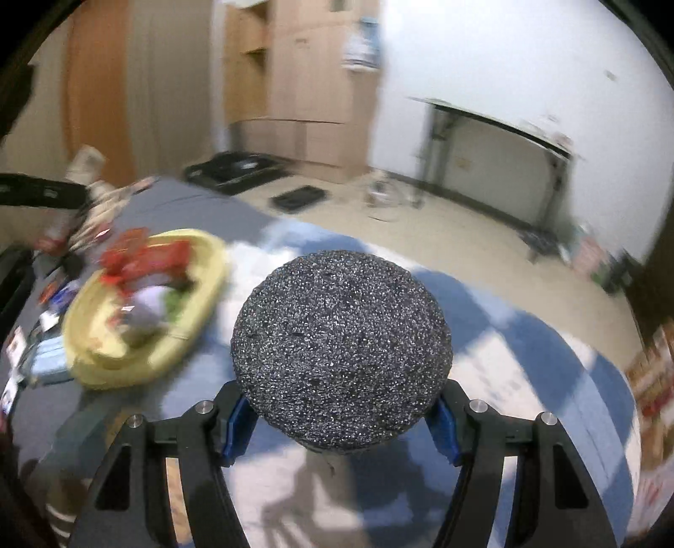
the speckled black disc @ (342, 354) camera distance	71 millimeters
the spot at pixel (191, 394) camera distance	222 millimeters
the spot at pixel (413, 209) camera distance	1544 millimeters
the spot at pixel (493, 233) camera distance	1422 millimeters
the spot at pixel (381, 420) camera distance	64 millimeters
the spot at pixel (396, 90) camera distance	1474 millimeters
